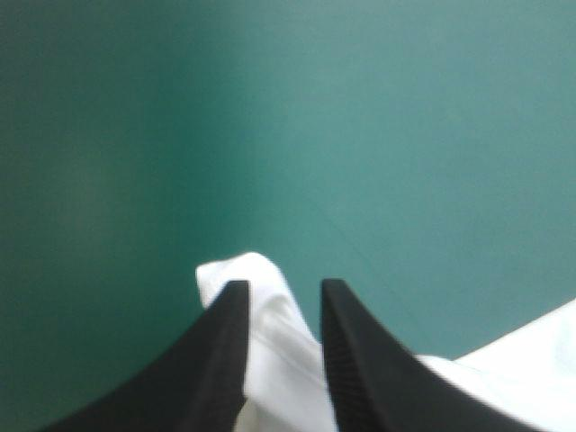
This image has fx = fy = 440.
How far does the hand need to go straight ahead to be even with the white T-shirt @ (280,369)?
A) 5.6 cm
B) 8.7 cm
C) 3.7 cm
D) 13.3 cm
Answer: B
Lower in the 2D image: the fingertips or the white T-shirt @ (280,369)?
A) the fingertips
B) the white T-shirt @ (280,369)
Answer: B
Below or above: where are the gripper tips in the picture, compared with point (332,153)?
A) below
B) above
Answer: A
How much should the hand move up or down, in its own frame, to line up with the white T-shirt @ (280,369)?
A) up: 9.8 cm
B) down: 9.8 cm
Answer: B
